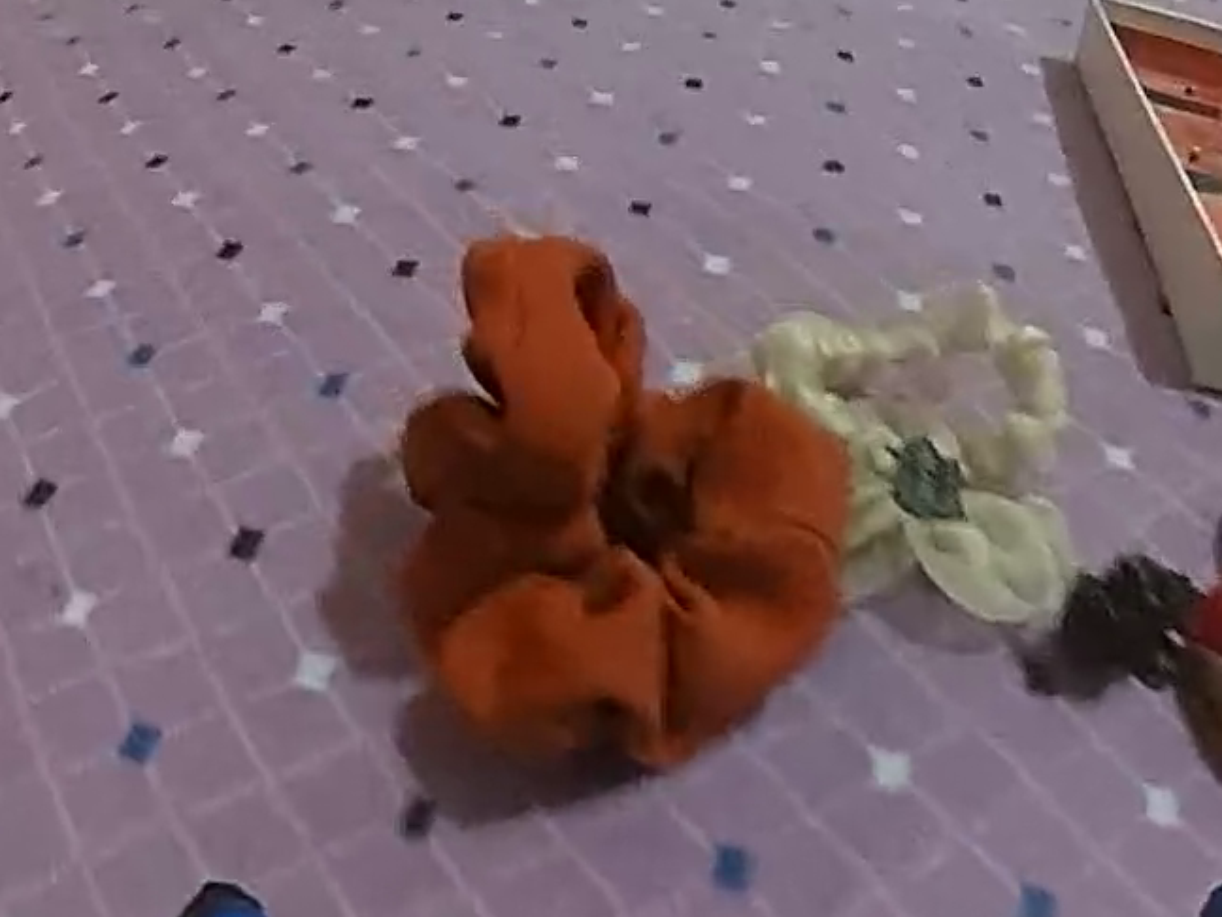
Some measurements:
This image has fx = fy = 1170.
Question: Can you estimate how wide the orange scrunchie actually is? Tell me briefly.
Answer: Close to 76 millimeters.

Question: What's the depth of the orange scrunchie in this frame? Tell me briefly.
Answer: That's 185 millimeters.

